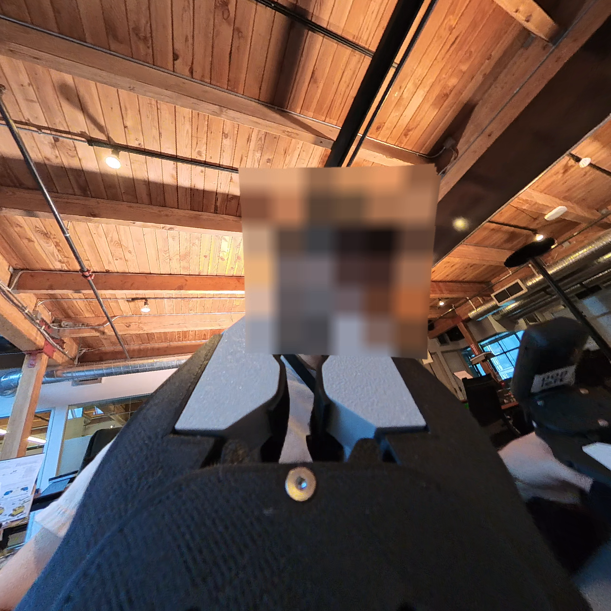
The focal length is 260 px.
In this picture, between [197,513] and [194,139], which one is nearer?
[197,513]

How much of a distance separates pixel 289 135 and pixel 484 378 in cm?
271.1

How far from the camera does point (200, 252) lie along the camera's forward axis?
11.594 feet

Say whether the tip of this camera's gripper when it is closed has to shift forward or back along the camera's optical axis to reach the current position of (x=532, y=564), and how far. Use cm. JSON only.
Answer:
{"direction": "back", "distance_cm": 11.0}

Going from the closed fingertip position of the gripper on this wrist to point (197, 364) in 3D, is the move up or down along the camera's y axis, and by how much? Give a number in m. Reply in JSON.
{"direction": "down", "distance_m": 0.032}

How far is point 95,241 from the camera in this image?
2.992m

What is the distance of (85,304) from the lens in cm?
388.0

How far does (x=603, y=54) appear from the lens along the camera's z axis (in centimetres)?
189.5

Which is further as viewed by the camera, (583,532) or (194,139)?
(194,139)

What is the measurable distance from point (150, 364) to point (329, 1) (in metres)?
5.012

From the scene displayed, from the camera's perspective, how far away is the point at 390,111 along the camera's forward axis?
251.8 centimetres

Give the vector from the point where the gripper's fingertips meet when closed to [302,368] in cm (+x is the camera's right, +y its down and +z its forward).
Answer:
(-0.2, 9.9, 19.5)

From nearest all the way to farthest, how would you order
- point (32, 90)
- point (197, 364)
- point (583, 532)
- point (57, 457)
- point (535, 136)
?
point (197, 364), point (583, 532), point (32, 90), point (535, 136), point (57, 457)

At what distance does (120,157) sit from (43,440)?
15.573 feet

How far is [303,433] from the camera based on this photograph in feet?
0.988

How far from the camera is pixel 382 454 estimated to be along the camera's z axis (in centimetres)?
6.0

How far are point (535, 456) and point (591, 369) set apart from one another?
384.2 centimetres

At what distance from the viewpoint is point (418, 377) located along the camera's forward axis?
7.7 centimetres

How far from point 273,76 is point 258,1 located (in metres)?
0.422

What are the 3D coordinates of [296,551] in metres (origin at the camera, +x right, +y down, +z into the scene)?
(-0.001, 0.040, 0.042)

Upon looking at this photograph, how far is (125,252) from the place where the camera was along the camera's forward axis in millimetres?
3230

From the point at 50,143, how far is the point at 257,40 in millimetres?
1854

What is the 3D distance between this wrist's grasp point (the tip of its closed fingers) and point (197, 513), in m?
0.120

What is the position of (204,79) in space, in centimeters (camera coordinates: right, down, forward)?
(-78.4, -174.7, 198.3)

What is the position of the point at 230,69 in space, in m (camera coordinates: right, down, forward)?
(-0.574, -1.808, 1.964)

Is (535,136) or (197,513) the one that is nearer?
(197,513)

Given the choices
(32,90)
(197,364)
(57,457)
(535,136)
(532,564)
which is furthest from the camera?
(57,457)
